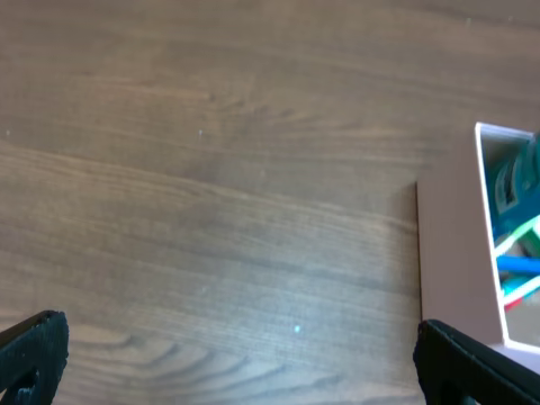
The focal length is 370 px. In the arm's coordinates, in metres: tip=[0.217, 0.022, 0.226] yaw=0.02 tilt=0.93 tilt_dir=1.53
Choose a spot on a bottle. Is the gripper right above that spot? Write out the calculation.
Bottle: at (539, 180)
Spot straight below the gripper: (211, 371)
Error right in the image ≈ 0.236 m
Error up in the image ≈ 0.127 m
Image right, in the arm's axes = (cos(yaw), sin(yaw)) = (cos(0.02), sin(0.02)) = (1.000, 0.020)
Image up, in the arm's axes = (-sin(yaw), cos(yaw)) = (-0.020, 1.000)
Move = error right * image right + error up * image up = 0.236 * (1.000, 0.020) + 0.127 * (-0.020, 1.000) = (0.233, 0.132) m
New position = tip + move = (0.217, 0.022) + (0.233, 0.132) = (0.450, 0.154) m
Length of the move = sqrt(0.233^2 + 0.132^2) = 0.268 m
Lined up (within 0.02 m)? 0.268 >= 0.02, so no
